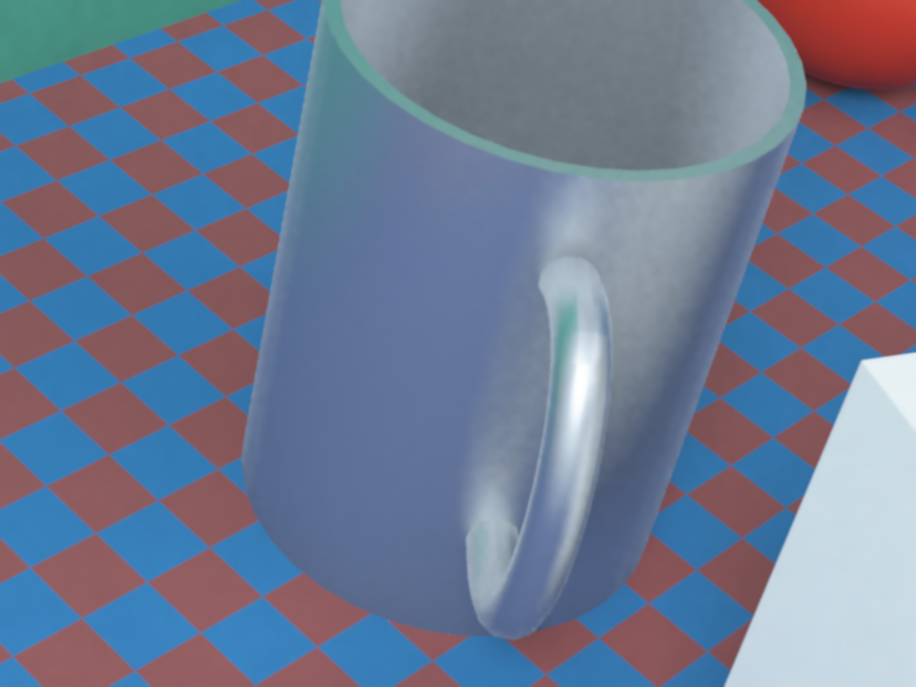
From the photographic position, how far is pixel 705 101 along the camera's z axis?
41.3cm

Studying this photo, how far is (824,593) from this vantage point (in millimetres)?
323

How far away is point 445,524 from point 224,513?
5.5 centimetres

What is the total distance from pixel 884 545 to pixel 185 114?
0.889 feet

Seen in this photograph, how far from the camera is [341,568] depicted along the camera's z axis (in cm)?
41.1

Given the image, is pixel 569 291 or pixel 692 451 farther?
pixel 692 451

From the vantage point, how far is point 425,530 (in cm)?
39.7

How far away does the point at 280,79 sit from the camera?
1.801ft

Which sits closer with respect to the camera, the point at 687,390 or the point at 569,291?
the point at 569,291

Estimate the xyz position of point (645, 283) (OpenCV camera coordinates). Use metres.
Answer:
(0.032, -0.010, 0.362)

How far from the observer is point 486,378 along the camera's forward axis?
37.2 cm

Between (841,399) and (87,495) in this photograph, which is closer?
(87,495)

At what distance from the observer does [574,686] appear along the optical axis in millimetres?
410

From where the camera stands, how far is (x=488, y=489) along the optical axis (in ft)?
1.276

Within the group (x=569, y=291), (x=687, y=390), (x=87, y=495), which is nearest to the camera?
(x=569, y=291)

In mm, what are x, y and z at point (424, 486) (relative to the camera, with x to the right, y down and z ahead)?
(-6, 26, 390)

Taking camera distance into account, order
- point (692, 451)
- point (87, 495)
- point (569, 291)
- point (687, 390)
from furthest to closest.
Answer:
point (692, 451) → point (87, 495) → point (687, 390) → point (569, 291)

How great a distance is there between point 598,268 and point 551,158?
9.0cm

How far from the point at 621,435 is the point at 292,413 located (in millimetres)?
63

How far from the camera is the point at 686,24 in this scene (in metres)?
0.410

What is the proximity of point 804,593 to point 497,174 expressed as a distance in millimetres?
83

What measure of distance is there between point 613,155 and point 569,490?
0.114m

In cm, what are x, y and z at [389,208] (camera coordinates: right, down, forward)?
(-1.2, -2.3, 36.0)
